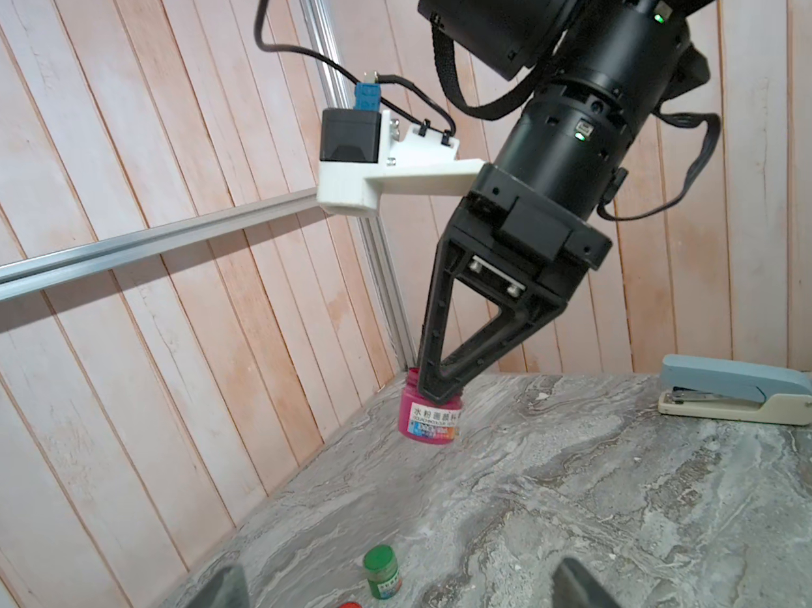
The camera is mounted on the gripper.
> Tell me the along-axis distance from the gripper's tips to the green lid at pixel [380, 556]. [cm] Spell it out.
twenty-three centimetres
> Does the green lid at pixel [380, 556] lie on the left-hand or right-hand side of the gripper?
left
